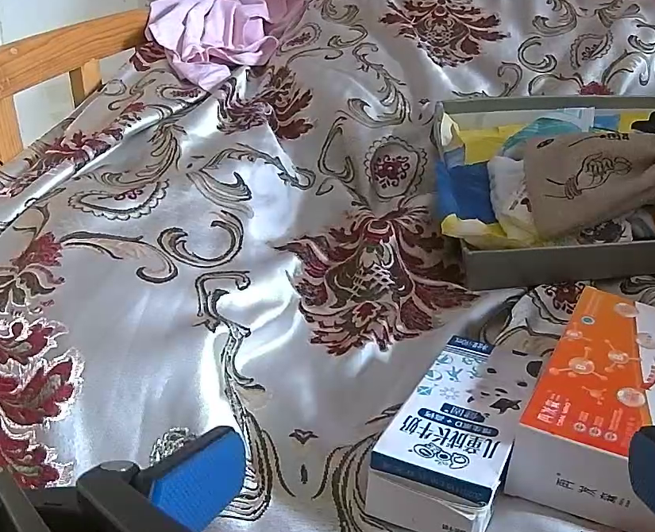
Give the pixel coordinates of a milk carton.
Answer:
(439, 449)

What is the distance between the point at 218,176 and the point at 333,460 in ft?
0.811

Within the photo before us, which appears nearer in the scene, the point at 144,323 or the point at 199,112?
the point at 144,323

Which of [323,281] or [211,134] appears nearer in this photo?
[323,281]

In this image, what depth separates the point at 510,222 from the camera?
1.421ft

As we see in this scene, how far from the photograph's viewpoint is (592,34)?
2.152 feet

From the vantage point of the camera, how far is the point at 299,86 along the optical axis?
652 mm

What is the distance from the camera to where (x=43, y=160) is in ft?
1.690

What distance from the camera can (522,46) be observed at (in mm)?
665

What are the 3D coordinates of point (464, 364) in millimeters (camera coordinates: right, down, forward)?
(67, 49, 287)

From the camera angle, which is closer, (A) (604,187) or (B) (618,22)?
(A) (604,187)

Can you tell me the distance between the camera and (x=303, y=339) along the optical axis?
353 millimetres

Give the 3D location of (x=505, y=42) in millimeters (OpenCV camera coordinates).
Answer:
(210, -278, 674)

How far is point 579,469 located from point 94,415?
208 mm

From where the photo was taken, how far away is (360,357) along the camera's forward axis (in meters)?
0.338

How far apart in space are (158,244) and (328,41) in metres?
0.465

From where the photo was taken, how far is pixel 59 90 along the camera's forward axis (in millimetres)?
721

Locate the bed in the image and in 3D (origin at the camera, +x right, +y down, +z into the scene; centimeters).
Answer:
(113,234), at (-13.3, -2.0, 35.1)

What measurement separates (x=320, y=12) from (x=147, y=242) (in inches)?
22.39

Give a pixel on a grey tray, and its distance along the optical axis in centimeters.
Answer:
[590,262], 38.9 centimeters
